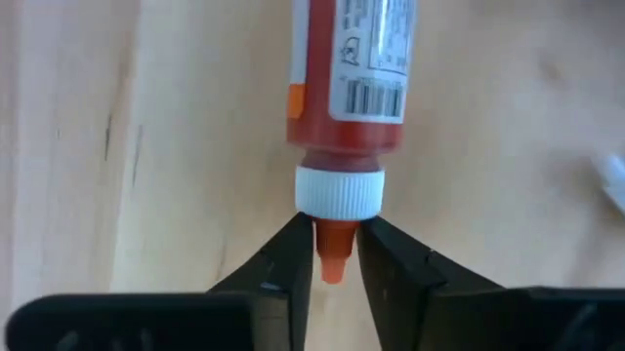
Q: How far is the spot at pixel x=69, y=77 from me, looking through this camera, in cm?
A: 12.1
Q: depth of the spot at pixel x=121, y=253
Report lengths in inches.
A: 5.3
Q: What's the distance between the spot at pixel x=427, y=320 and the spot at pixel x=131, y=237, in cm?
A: 12.2
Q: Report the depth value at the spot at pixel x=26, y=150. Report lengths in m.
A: 0.129
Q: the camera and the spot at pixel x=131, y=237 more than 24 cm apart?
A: no
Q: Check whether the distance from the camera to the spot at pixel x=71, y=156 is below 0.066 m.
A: no
